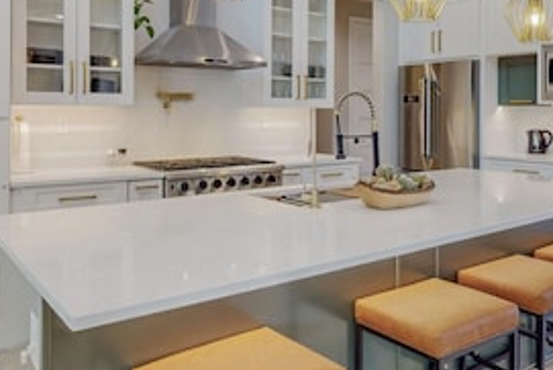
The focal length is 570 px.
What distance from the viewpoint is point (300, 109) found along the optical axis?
519 cm

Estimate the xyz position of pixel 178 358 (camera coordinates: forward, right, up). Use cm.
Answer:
(170, -27, -47)

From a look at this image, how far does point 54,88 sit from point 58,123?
0.44 meters

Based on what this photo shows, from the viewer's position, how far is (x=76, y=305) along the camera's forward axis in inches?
49.8

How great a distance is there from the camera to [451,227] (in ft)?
6.49

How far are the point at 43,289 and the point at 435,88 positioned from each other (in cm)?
469

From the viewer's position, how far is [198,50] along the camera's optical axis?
3.91 m

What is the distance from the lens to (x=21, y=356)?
182cm

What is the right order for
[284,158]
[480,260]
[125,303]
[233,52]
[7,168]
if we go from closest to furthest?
[125,303] → [480,260] → [7,168] → [233,52] → [284,158]

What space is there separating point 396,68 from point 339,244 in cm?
438

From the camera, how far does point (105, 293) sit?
1.34 meters

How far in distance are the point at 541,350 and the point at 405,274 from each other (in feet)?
1.87

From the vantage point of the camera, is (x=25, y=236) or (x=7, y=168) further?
(x=7, y=168)

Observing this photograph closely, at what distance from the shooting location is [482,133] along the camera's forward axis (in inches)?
205

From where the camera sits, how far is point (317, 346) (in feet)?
6.95

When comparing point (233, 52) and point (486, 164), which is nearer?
point (233, 52)

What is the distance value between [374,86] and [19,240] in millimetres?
4590

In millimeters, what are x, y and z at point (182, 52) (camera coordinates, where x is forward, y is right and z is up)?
(3870, -635, 929)

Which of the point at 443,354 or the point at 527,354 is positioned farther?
the point at 527,354

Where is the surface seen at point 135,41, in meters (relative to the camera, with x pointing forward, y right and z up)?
(4.22, -1.04, 1.09)

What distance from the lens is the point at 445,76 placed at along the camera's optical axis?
5.33 metres

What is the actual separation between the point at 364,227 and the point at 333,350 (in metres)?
0.49

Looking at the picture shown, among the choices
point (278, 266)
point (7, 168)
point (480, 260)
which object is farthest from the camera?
point (7, 168)
